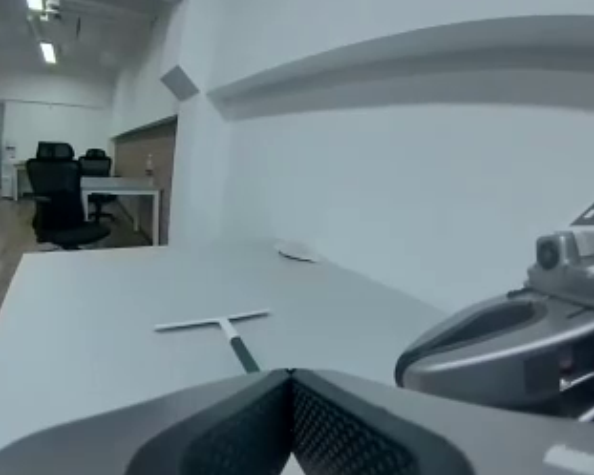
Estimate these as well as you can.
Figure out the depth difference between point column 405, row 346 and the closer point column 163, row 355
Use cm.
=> 12.7
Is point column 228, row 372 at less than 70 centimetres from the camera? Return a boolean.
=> true
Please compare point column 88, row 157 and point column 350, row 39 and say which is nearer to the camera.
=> point column 350, row 39
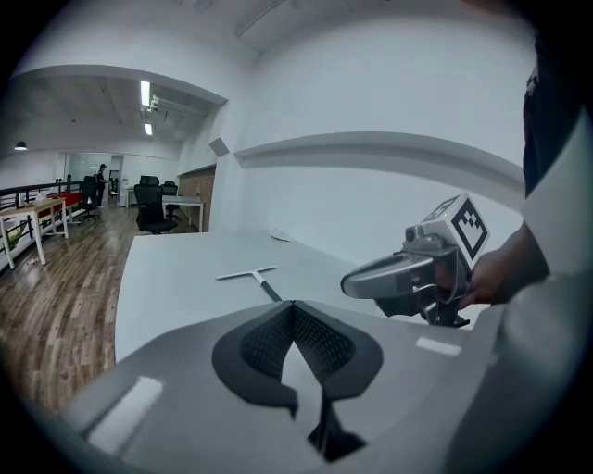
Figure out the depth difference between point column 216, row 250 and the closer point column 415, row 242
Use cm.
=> 50.5
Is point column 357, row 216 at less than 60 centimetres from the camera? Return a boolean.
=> false
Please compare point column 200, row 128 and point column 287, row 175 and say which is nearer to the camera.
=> point column 287, row 175
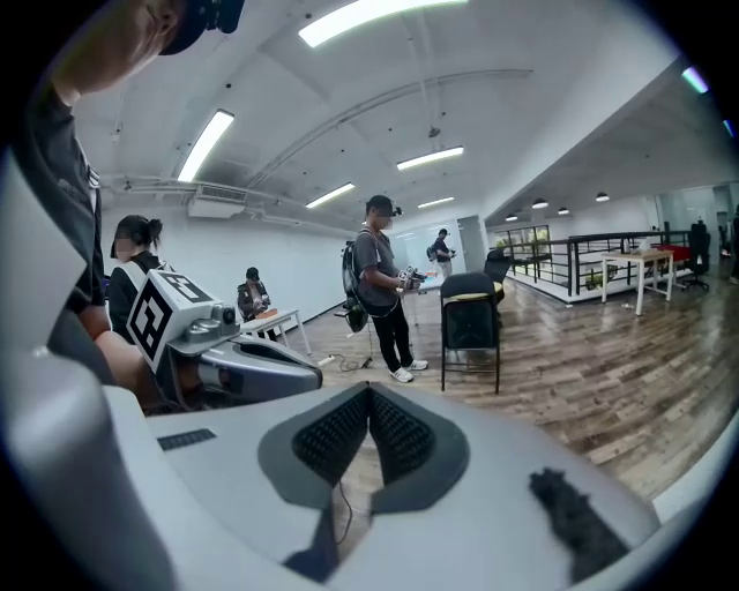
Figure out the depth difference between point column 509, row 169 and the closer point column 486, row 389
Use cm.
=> 157.8
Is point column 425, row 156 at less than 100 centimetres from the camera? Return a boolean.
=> false
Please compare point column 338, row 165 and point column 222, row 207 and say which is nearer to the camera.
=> point column 222, row 207
